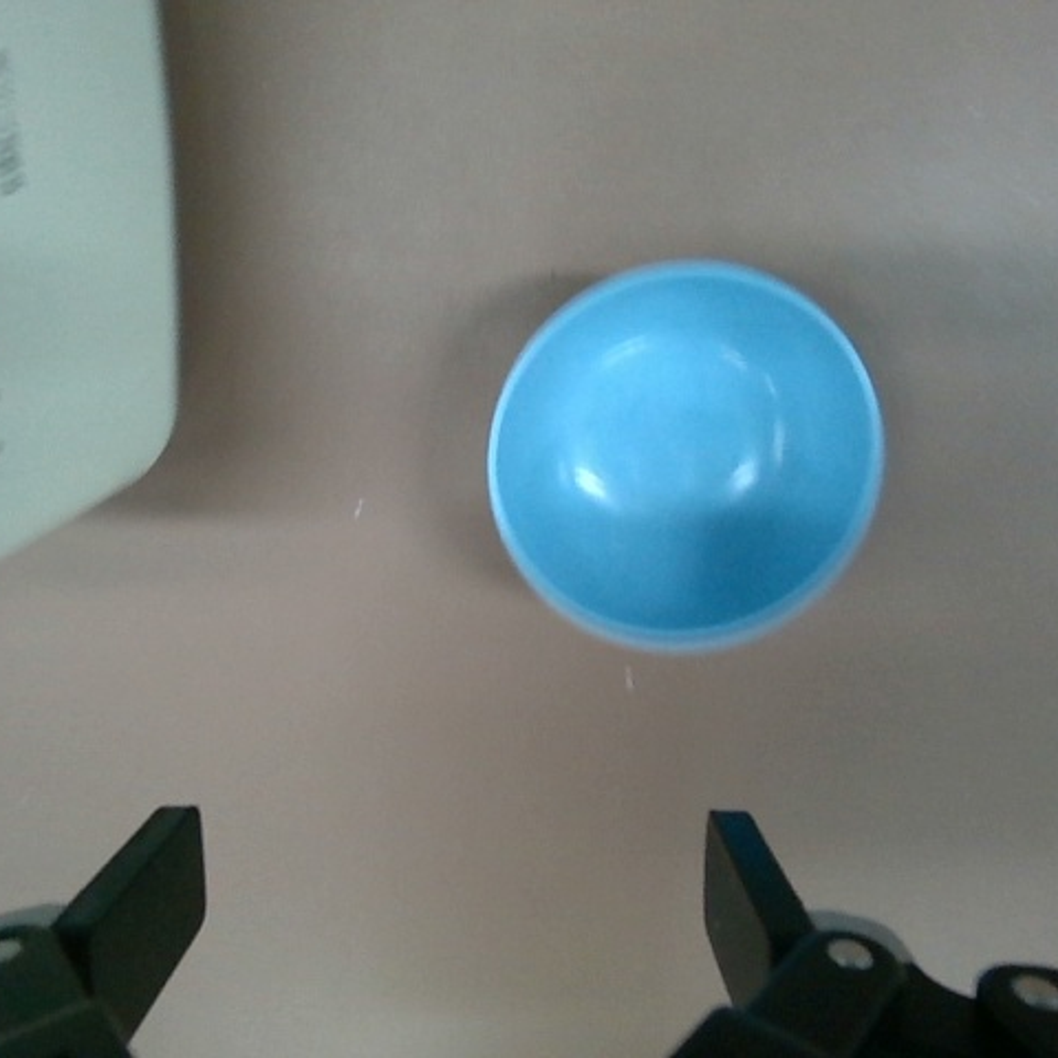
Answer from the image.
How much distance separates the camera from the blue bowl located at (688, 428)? The blue bowl located at (688, 428) sits about 32.7 cm away.
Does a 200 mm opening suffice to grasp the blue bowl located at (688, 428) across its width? yes
